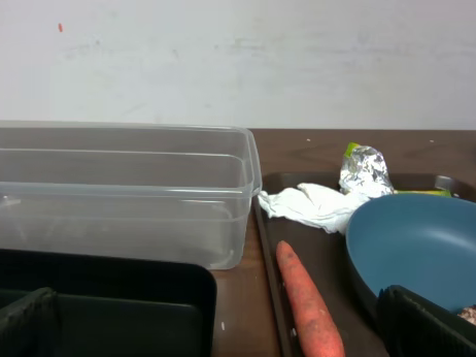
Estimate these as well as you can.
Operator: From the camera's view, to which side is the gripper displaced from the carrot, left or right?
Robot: Left.
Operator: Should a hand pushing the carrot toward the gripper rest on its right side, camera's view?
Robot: Yes.
